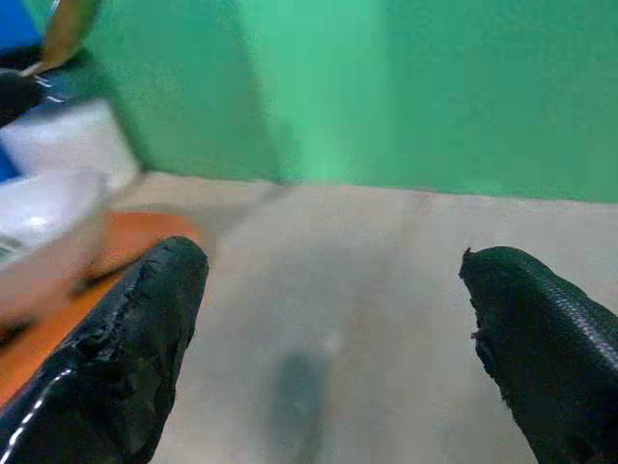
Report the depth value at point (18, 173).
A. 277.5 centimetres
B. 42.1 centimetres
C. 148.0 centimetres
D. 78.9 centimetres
B. 42.1 centimetres
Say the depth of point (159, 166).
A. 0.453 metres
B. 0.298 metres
A. 0.453 metres
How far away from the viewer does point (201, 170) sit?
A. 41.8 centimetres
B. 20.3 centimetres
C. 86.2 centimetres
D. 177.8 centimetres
A. 41.8 centimetres
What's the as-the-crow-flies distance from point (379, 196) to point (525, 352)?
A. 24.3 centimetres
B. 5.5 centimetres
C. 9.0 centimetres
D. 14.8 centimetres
A. 24.3 centimetres
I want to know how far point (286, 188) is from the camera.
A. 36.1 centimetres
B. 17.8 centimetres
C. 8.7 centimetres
A. 36.1 centimetres
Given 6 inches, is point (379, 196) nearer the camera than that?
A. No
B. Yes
A. No
